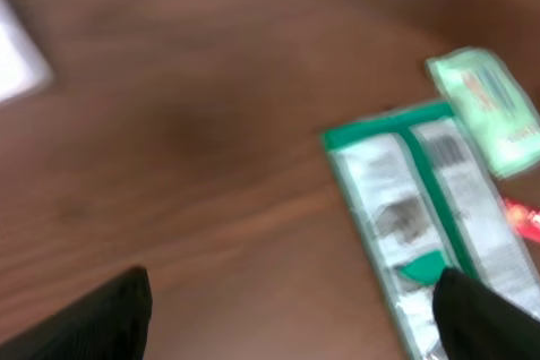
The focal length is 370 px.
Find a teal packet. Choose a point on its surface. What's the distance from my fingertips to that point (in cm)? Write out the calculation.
Where the fingertips would meet: at (287, 286), depth ≈ 9.5 cm
Teal packet: at (476, 83), depth ≈ 35.8 cm
Ahead = object depth - fingertip depth = 35.8 - 9.5 = 26.3 cm
Right of the fingertips ≈ 18.2 cm
Down from the fingertips ≈ -10.6 cm
Straight-line distance = sqrt(ahead^2 + right^2 + down^2) = sqrt(26.3^2 + 18.2^2 + (-10.6)^2) = 33.7 cm
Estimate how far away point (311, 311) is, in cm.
28.6
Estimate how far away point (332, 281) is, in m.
0.297
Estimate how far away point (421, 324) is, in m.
0.280
